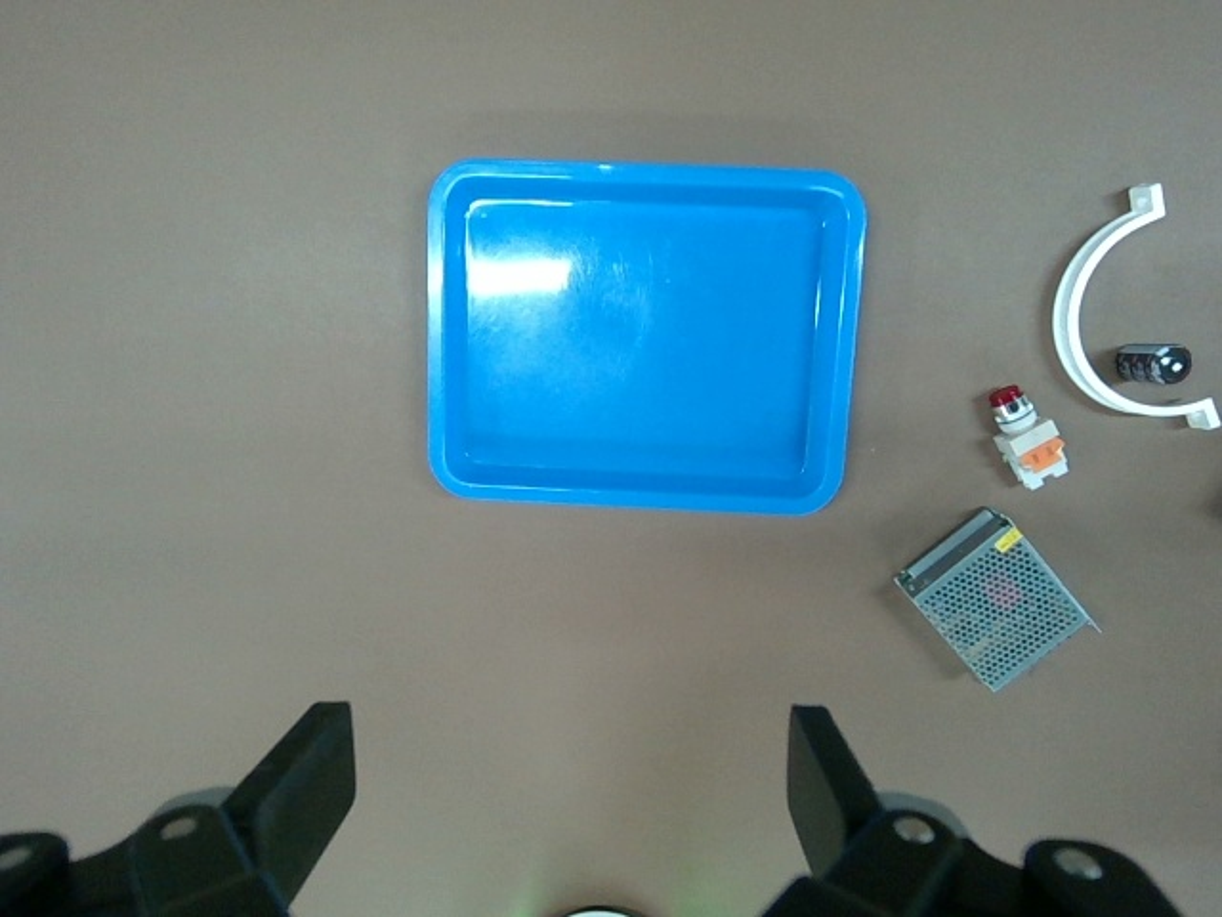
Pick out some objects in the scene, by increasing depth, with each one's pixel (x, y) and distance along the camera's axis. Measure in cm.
black cylindrical part: [1158, 363], 54.6 cm
white curved handle: [1146, 201], 55.5 cm
metal power supply: [984, 589], 59.6 cm
blue plastic tray: [611, 335], 60.4 cm

